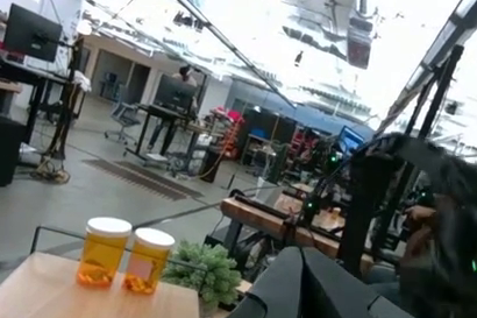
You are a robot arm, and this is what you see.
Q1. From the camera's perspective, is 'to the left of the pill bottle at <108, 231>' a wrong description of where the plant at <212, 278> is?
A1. yes

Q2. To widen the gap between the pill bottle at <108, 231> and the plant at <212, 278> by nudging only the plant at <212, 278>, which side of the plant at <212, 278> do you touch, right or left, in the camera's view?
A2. left

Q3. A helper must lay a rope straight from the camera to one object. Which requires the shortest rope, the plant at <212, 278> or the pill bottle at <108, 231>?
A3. the pill bottle

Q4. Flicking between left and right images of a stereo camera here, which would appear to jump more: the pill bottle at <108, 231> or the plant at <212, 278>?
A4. the pill bottle

